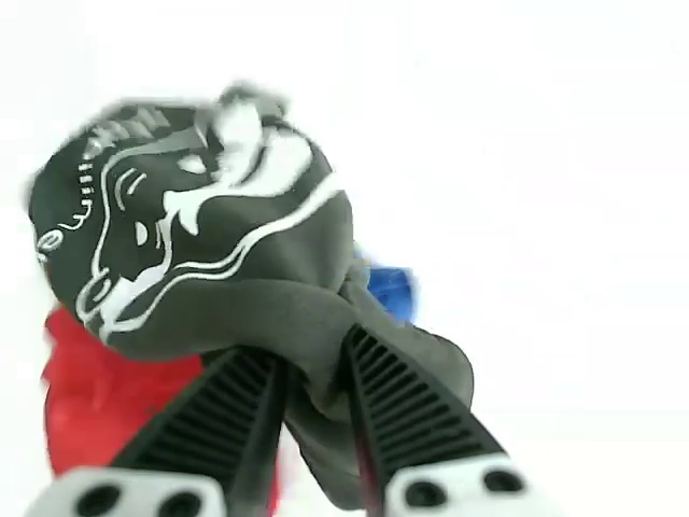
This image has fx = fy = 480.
The blue shirt at (391,288) is how far from the camera? Measure in meters. Just the number.

0.283

Pixel (654,392) is how far from the camera? Measure in meters. Just the number.

0.269

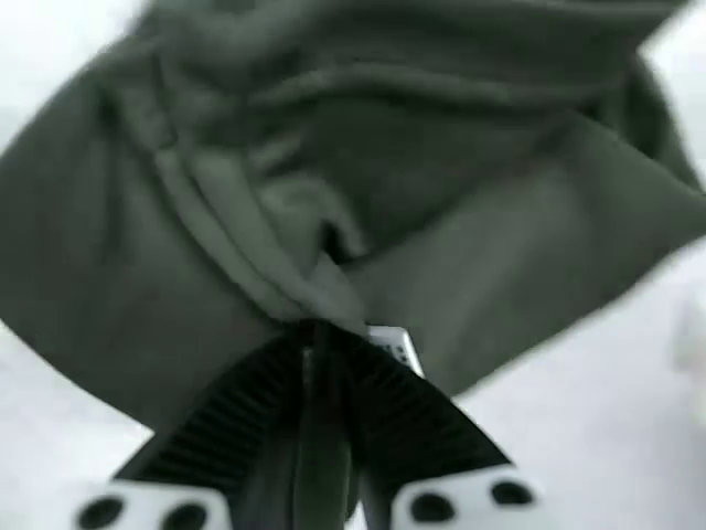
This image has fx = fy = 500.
Pixel (584,129) is how far from the camera? Measure in meters. Just the number.

0.120

The black shirt at (442,188) is how far from the camera? Measure in meters. Just the number.

0.125

